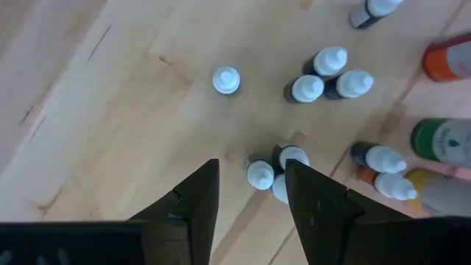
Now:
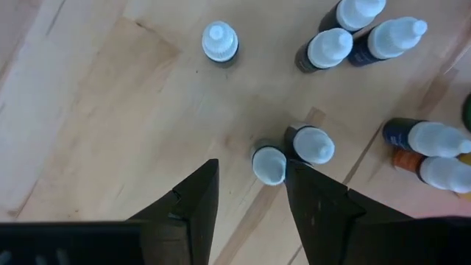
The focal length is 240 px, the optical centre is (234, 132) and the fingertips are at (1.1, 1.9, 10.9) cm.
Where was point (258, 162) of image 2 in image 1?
[251, 172]
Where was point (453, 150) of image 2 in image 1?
[395, 168]
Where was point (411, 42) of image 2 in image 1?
[363, 89]
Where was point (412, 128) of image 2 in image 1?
[369, 150]
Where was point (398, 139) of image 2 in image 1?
[359, 158]
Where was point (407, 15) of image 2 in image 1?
[363, 69]
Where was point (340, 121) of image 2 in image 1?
[316, 142]
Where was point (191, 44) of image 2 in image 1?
[201, 75]
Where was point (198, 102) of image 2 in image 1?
[205, 122]
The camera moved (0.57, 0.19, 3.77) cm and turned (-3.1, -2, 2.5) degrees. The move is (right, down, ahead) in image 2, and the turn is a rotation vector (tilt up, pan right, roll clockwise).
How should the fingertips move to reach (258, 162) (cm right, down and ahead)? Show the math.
Match in image 1: (251, 172)
Lens distortion: small
Corrected for the turn = (251, 172) rotated by (3.1, 2, -2.5) degrees = (261, 158)
Shift in y = 158 - 162 = -4 px, too small to triangulate
Depth ≈ 11.7 cm
Right of the camera = (x - centre x) * depth / focal length = (258 - 234) * 11.7 / 240 = 1.2 cm
Down from the camera = (y - centre y) * depth / focal length = (162 - 132) * 11.7 / 240 = 1.5 cm
Offset = (right, down, depth) - fingertips = (1.2, 1.5, 11.7) - (1.1, 1.9, 10.9) = (0.1, -0.4, 0.8) cm
Between the fingers? maybe
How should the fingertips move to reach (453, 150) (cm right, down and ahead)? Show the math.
Match in image 1: (395, 168)
Lens distortion: small
Corrected for the turn = (395, 168) rotated by (3.1, 2, -2.5) degrees = (408, 148)
Shift in x = 408 - 453 = -45 px
Pixels from centre = 408 - 234 = 174 px
Depth = (focal length * move right - pixels from centre * move ahead) / shift = (240 * 0.57 - 174 * 3.77) / (-45) = (136.8 - 655.98) / (-45) = -519.18 / (-45) = 11.5 cm
Right of the camera ≈ 10.7 cm
Down from the camera ≈ 0.9 cm
Offset = (right, down, depth) - fingertips = (10.7, 0.9, 11.5) - (1.1, 1.9, 10.9) = (9.6, -1.0, 0.6) cm
Between the fingers? no
